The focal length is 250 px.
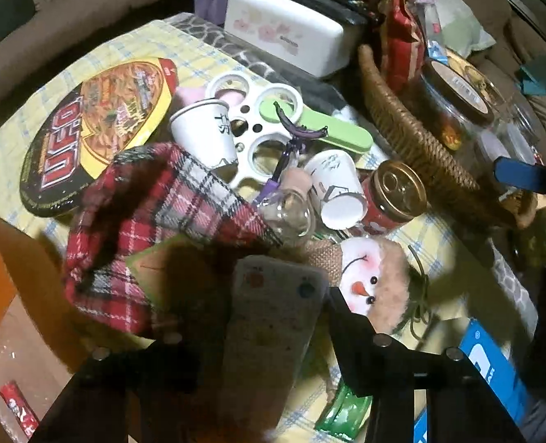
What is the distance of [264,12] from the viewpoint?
22.4cm

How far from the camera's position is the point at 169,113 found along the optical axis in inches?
5.80

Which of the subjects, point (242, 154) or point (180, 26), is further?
point (180, 26)

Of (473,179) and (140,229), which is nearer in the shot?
(140,229)

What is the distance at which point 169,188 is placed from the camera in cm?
13.8

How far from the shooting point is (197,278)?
0.438ft

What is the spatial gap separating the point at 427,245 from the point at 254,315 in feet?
0.650

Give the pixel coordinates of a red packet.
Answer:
(16, 407)

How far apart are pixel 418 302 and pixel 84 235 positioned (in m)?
0.223

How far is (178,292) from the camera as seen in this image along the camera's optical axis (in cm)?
12.8

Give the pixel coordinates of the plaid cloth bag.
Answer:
[151, 206]

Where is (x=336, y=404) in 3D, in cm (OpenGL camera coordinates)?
(4.7, -13.8, -15.0)

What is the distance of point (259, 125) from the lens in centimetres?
19.4

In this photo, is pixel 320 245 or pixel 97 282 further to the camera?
pixel 320 245

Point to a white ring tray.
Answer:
(258, 129)

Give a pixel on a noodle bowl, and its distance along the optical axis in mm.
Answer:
[98,129], 144 mm

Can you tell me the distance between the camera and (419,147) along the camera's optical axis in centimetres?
19.0

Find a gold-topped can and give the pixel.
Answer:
[398,194]

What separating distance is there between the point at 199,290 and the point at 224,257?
2.4cm

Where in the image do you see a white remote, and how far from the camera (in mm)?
[275,321], 107 mm

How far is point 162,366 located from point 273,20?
32.5cm

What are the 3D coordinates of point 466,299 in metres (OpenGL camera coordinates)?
(0.208, -0.084, -0.205)

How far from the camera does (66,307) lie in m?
0.142
